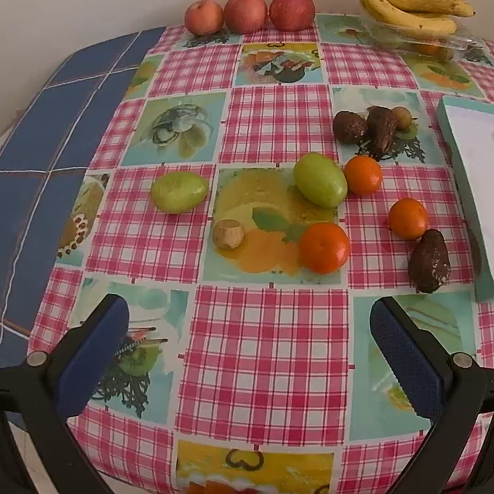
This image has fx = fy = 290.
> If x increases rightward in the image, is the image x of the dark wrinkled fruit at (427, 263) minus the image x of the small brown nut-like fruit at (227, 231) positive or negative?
positive
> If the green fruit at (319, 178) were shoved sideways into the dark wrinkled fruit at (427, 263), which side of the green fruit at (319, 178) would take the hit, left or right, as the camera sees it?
right
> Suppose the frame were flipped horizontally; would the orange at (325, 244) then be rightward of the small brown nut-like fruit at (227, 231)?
no
